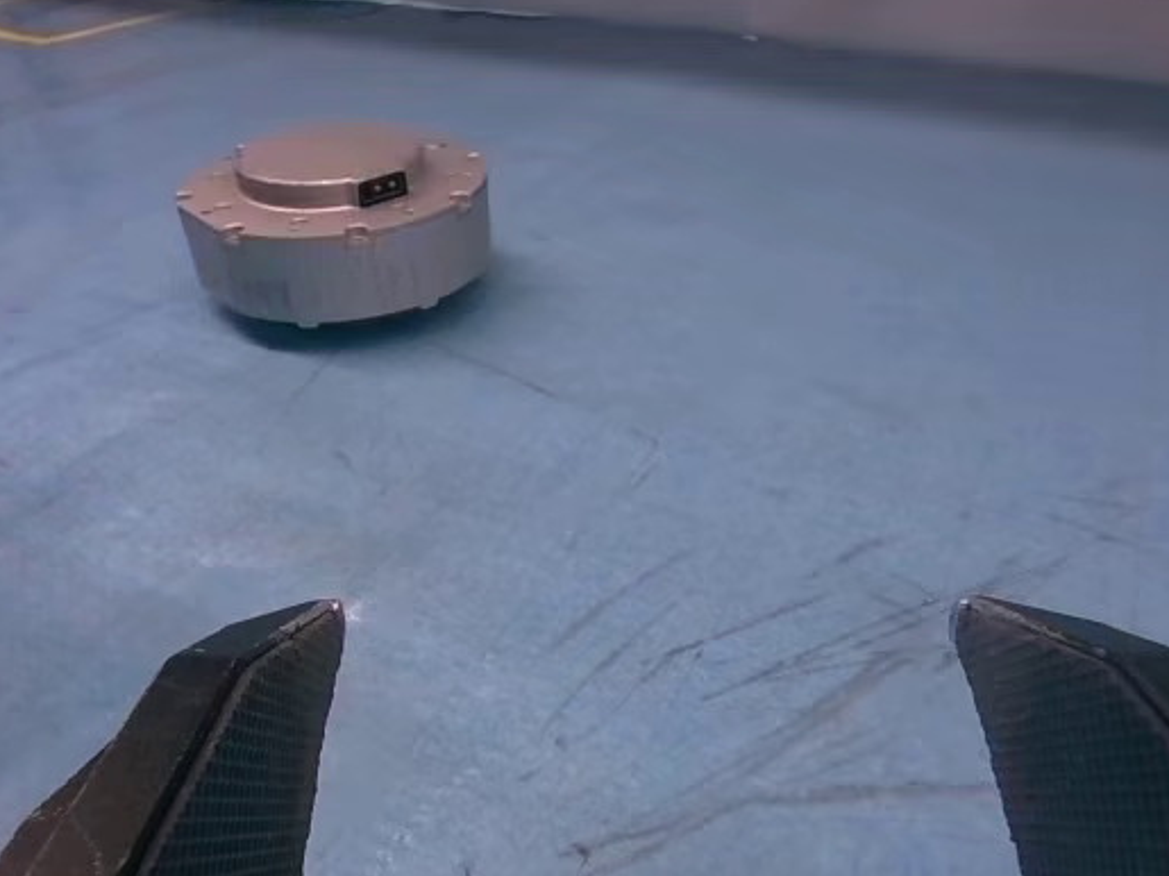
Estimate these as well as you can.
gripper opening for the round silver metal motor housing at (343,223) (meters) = 0.092
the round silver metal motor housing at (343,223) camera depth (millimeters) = 261
